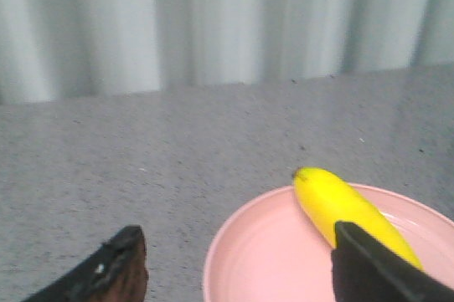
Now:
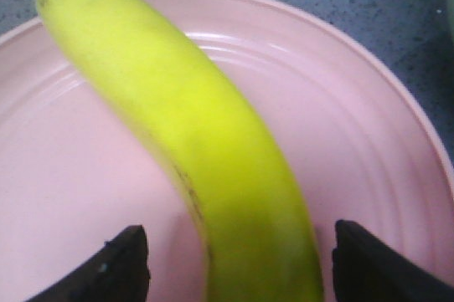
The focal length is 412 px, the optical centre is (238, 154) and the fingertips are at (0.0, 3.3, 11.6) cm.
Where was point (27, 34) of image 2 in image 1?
[282, 193]
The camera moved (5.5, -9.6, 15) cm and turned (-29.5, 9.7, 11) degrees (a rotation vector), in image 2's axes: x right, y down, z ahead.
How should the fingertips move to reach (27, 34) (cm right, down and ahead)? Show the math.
In image 1: (282, 193)
Lens distortion: small
With the camera's turn undone = (282, 193) rotated by (29.5, -9.7, -11) degrees = (197, -32)
Shift in x = 197 − 27 = 170 px
Pixels from centre = 197 − 238 = -41 px
Depth = (focal length × move right − pixels from centre × move ahead) ÷ shift = (412 × 5.5 − (-41) × 15) ÷ 170 = (2266 − (-615)) ÷ 170 = 2881 ÷ 170 = 16.9 cm
Right of the camera = (x − centre x) × depth ÷ focal length = (27 − 238) × 16.9 ÷ 412 = -8.7 cm
Down from the camera = (y − centre y) × depth ÷ focal length = (34 − 154) × 16.9 ÷ 412 = -4.9 cm
From the fingertips = (right, down, depth) − fingertips = (-8.7, -4.9, 16.9) − (0.0, 3.3, 11.6) = (-8.7, -8.2, 5.3) cm
Between the fingers? no
